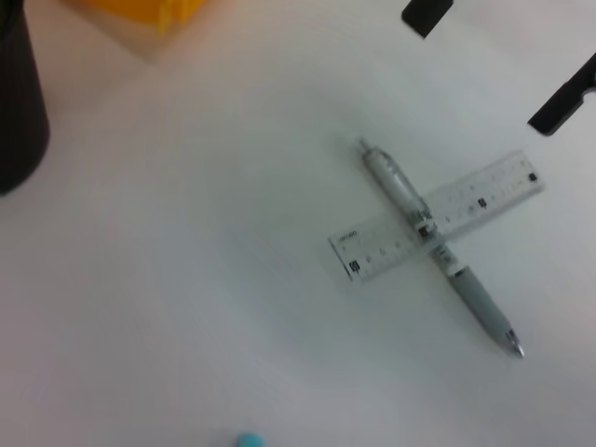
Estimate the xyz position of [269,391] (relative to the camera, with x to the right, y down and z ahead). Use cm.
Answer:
(-1.0, 7.9, 27.0)

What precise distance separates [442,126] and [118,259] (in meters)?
0.211

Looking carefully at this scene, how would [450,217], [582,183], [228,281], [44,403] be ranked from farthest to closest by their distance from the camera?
[582,183], [450,217], [228,281], [44,403]

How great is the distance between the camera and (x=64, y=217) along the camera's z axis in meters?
0.271

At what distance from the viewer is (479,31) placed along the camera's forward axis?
1.288 feet

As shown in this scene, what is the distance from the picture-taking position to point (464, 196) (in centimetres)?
33.7

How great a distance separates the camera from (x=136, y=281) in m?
0.270

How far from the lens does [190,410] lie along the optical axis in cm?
25.8

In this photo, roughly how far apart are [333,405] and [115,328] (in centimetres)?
11.0

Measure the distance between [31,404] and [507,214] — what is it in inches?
10.82

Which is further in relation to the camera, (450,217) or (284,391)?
(450,217)

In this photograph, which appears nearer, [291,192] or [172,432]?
[172,432]

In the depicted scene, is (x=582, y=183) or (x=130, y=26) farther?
(x=582, y=183)

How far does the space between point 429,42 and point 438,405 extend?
229 mm

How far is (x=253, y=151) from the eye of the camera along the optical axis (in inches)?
12.29

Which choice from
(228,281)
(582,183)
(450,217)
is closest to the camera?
(228,281)

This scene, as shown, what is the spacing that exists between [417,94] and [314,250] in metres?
0.130

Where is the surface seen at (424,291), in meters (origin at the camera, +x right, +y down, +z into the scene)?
(0.073, 0.036, 0.312)

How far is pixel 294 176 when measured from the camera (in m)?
0.314

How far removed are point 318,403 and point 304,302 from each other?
5.0 cm

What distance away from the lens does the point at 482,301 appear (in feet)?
1.016

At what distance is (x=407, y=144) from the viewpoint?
1.127 ft

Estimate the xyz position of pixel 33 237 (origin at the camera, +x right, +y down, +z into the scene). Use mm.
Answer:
(-119, 5, 264)
